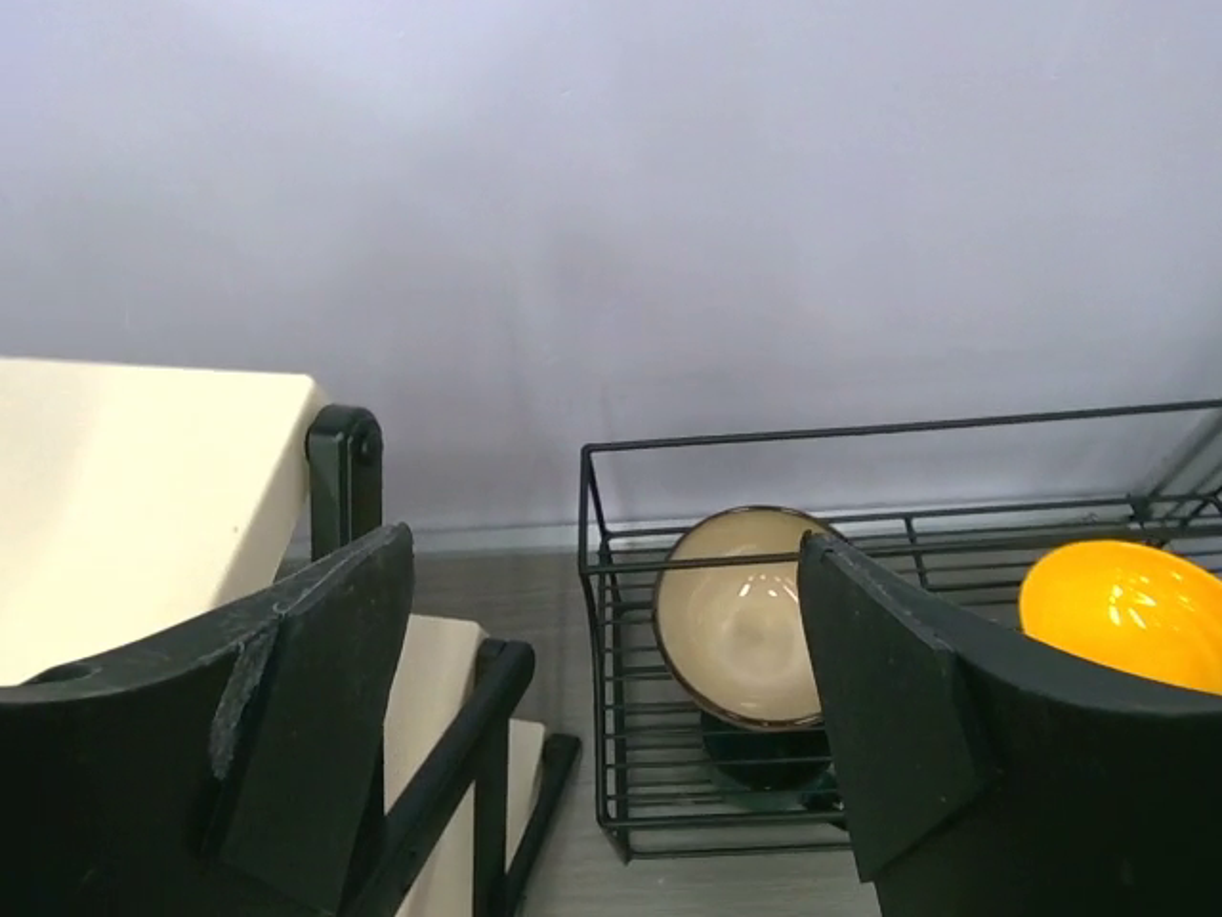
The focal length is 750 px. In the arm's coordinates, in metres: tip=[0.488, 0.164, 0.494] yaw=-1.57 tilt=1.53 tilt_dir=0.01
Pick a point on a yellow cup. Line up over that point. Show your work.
Yellow cup: pixel (1127, 606)
Where the gripper would land: (679, 894)
Offset right in the picture ~ 0.273 m
Offset up in the picture ~ 0.120 m
Picture right, in the arm's axes = (cos(yaw), sin(yaw)) = (cos(-1.57), sin(-1.57)) = (0.001, -1.000)
Picture up, in the arm's axes = (-sin(yaw), cos(yaw)) = (1.000, 0.001)
Move = offset right * picture right + offset up * picture up = 0.273 * (0.001, -1.000) + 0.120 * (1.000, 0.001) = (0.120, -0.273) m
Target = tip + move = (0.488, 0.164) + (0.120, -0.273) = (0.608, -0.109) m
Length of the move = sqrt(0.120**2 + (-0.273)**2) = 0.298 m
Lined up before moving (within 0.02 m)? 0.298 >= 0.02, so no
